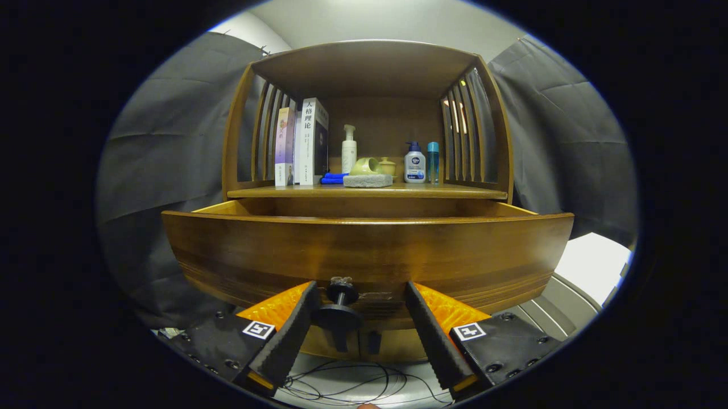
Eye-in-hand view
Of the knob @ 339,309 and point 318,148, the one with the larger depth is point 318,148.
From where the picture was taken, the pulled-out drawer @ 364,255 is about 0.136 meters away.
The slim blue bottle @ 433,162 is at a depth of 0.510 meters.
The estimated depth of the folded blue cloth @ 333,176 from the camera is 0.456 meters.
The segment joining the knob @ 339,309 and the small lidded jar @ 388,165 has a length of 0.467 meters.
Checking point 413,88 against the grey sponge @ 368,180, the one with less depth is the grey sponge @ 368,180.
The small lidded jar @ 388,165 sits 0.510 meters from the camera.
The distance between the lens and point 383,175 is 0.310 meters.
